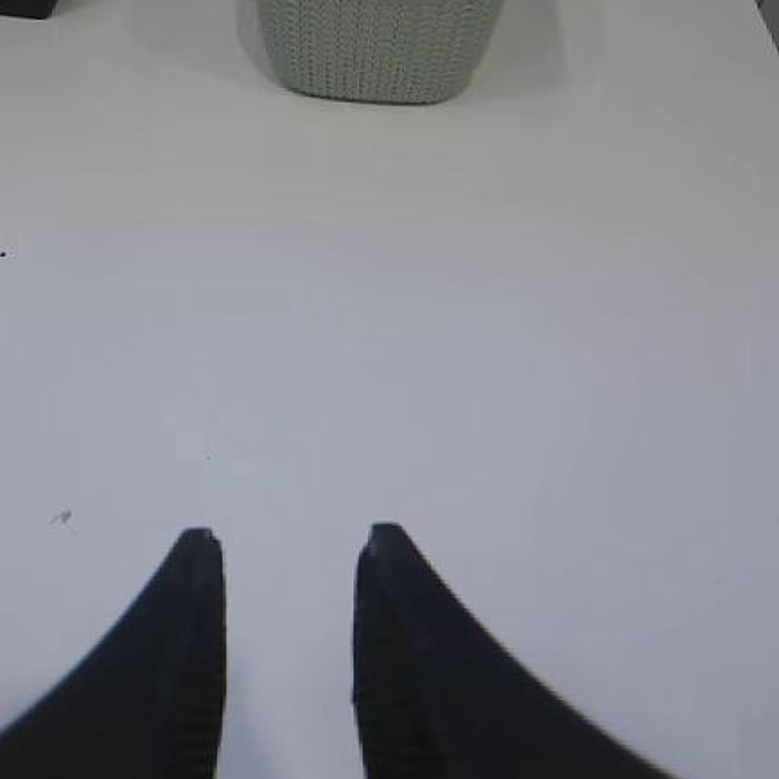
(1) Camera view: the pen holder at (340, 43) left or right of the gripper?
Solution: Right.
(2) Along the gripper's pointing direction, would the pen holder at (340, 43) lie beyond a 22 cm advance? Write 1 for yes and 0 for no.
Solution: 1
